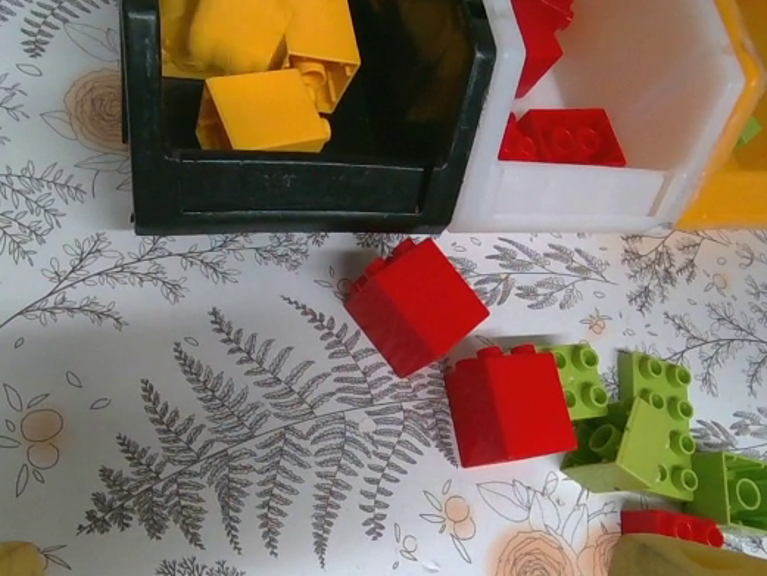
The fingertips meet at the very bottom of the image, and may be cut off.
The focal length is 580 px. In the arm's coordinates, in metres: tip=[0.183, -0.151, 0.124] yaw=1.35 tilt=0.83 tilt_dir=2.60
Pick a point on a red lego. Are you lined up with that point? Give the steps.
Red lego: pixel (411, 302)
Going straight down, the gripper lands at: (219, 556)
Offset right in the picture ~ 0.061 m
Offset up in the picture ~ 0.086 m
Picture right, in the arm's axes = (cos(yaw), sin(yaw)) = (cos(1.35), sin(1.35)) = (0.219, 0.976)
Picture up, in the arm's axes = (-sin(yaw), cos(yaw)) = (-0.976, 0.219)
Move = offset right * picture right + offset up * picture up = 0.061 * (0.219, 0.976) + 0.086 * (-0.976, 0.219) = (-0.071, 0.078) m
Goal = tip + move = (0.183, -0.151) + (-0.071, 0.078) = (0.112, -0.073) m
Length of the move = sqrt((-0.071)**2 + 0.078**2) = 0.105 m
Lined up (within 0.02 m)? 0.105 >= 0.02, so no
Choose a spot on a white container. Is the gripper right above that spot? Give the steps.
White container: pixel (654, 62)
Going straight down, the gripper lands at: (219, 556)
Offset right in the picture ~ 0.178 m
Offset up in the picture ~ 0.208 m
Picture right, in the arm's axes = (cos(yaw), sin(yaw)) = (cos(1.35), sin(1.35)) = (0.219, 0.976)
Picture up, in the arm's axes = (-sin(yaw), cos(yaw)) = (-0.976, 0.219)
Move = offset right * picture right + offset up * picture up = 0.178 * (0.219, 0.976) + 0.208 * (-0.976, 0.219) = (-0.164, 0.219) m
Goal = tip + move = (0.183, -0.151) + (-0.164, 0.219) = (0.019, 0.068) m
Length of the move = sqrt((-0.164)**2 + 0.219**2) = 0.274 m
Lined up (within 0.02 m)? 0.274 >= 0.02, so no
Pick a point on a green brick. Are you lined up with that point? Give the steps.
Green brick: pixel (739, 486)
Going straight down, the gripper lands at: (219, 556)
Offset right in the picture ~ 0.224 m
Offset up in the picture ~ 0.025 m
Picture right, in the arm's axes = (cos(yaw), sin(yaw)) = (cos(1.35), sin(1.35)) = (0.219, 0.976)
Picture up, in the arm's axes = (-sin(yaw), cos(yaw)) = (-0.976, 0.219)
Move = offset right * picture right + offset up * picture up = 0.224 * (0.219, 0.976) + 0.025 * (-0.976, 0.219) = (0.025, 0.224) m
Goal = tip + move = (0.183, -0.151) + (0.025, 0.224) = (0.208, 0.073) m
Length of the move = sqrt(0.025**2 + 0.224**2) = 0.225 m
Lined up (within 0.02 m)? 0.225 >= 0.02, so no
